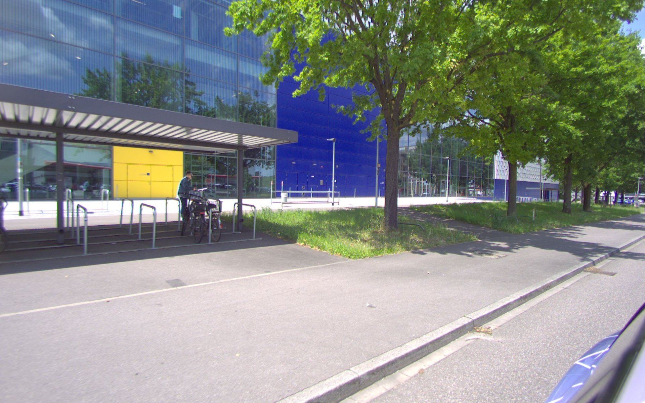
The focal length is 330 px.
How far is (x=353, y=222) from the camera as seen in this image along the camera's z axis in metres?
12.4

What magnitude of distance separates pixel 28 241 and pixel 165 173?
49.7 feet

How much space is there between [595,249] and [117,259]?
1211 centimetres

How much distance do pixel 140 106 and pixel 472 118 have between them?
15873 mm

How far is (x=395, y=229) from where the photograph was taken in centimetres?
1107

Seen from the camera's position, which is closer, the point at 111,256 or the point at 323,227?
the point at 111,256

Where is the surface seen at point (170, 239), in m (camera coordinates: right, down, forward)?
(-3.58, 0.98, 8.06)

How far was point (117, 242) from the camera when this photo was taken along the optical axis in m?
7.41

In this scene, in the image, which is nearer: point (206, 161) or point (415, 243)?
point (415, 243)

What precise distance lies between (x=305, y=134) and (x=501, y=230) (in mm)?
19013

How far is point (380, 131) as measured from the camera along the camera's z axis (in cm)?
1250

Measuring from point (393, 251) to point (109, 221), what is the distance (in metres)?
9.11

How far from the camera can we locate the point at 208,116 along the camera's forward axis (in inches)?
266

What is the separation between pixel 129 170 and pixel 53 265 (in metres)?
17.2

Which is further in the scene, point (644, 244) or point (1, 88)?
point (644, 244)

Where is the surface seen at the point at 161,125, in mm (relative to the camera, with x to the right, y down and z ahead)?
(-3200, -1413, 6788)

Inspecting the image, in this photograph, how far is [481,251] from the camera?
8.50 metres

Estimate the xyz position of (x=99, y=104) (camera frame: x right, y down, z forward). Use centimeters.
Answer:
(-363, -150, 555)

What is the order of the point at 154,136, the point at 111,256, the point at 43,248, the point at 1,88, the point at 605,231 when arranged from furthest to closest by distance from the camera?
the point at 605,231 > the point at 154,136 > the point at 43,248 > the point at 111,256 > the point at 1,88

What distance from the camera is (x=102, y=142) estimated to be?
31.9 feet

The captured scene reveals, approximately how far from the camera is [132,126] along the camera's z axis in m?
6.86

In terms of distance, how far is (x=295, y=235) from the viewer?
8.56 meters

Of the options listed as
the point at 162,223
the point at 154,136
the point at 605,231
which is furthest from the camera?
the point at 605,231
